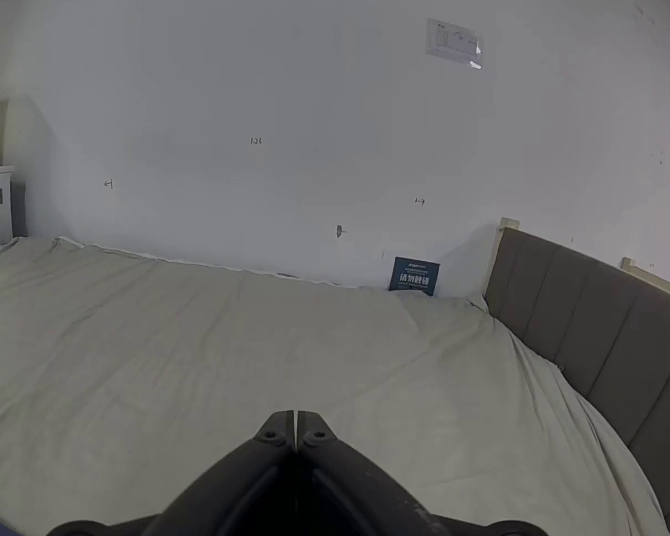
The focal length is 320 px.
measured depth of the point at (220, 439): 0.370m
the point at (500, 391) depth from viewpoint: 0.556m
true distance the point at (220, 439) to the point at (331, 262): 0.856m
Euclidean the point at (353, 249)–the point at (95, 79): 1.354m
